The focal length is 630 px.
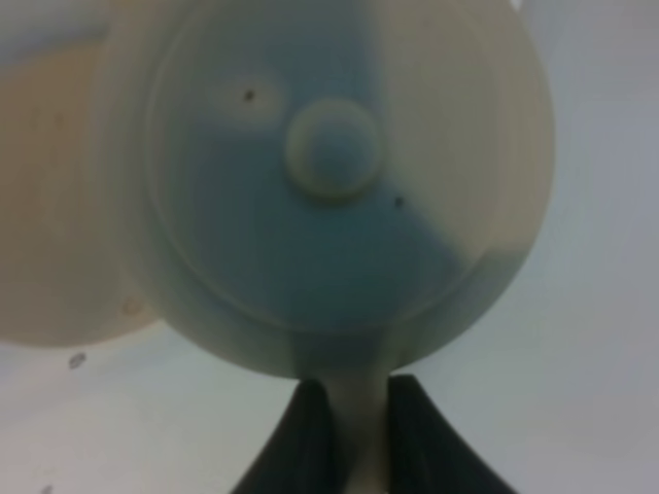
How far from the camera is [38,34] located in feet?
0.55

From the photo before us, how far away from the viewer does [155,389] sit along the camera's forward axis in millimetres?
277

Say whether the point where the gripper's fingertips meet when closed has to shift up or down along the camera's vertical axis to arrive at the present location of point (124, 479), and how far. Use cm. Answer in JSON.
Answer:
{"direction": "down", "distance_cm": 7.8}

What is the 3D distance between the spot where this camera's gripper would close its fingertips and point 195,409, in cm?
19.9

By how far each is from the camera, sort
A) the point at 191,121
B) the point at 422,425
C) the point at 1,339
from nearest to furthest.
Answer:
the point at 422,425 < the point at 191,121 < the point at 1,339

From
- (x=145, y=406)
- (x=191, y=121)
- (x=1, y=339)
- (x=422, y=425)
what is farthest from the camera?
(x=145, y=406)

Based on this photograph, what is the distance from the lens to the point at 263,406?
0.34 metres

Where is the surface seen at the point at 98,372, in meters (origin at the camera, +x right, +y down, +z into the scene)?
(-0.092, 0.049, 0.250)

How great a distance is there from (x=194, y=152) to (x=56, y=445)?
160 mm

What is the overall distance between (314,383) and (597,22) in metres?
0.26

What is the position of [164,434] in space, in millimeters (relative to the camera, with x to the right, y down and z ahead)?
(-79, 88, 298)

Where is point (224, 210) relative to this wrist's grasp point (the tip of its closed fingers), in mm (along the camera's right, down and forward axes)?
(-30, -40, 44)

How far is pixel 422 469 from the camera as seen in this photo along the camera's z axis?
8.4 cm

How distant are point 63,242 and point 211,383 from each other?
12.5 centimetres

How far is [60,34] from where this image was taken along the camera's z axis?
17.0 cm

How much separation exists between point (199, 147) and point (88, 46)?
45 millimetres

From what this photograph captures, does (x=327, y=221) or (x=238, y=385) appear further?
(x=238, y=385)

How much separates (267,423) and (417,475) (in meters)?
0.28

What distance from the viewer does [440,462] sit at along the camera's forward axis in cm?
8.5

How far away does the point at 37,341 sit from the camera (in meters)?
0.22

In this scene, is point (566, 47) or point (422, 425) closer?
point (422, 425)

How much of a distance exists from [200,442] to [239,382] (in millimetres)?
38

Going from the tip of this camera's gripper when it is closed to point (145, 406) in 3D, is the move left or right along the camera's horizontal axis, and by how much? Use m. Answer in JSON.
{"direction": "left", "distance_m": 0.085}

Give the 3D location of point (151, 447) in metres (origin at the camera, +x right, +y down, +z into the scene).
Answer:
(-0.085, 0.094, 0.297)

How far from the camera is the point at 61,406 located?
0.25m

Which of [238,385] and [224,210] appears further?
[238,385]

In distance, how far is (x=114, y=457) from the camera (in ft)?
0.93
